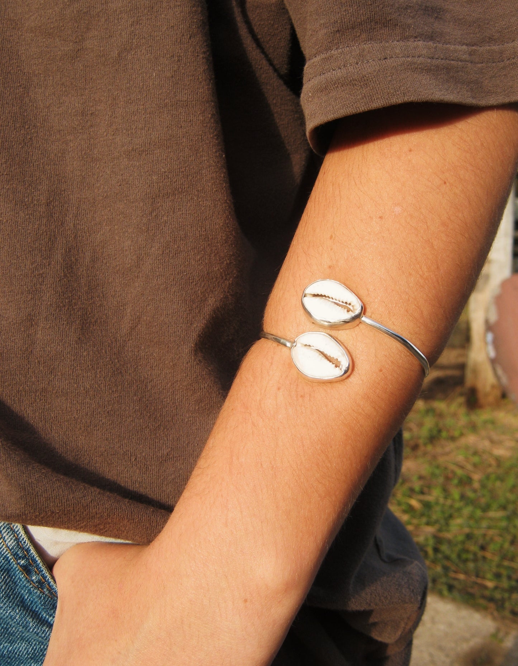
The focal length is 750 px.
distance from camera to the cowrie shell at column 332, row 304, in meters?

0.310 m.

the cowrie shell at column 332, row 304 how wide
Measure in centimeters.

1.9 cm.

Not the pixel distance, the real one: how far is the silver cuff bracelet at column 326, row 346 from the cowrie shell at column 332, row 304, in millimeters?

18 mm.

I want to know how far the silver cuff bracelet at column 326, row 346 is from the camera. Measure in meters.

0.311 m.

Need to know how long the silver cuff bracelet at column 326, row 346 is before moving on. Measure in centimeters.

6.8 cm.

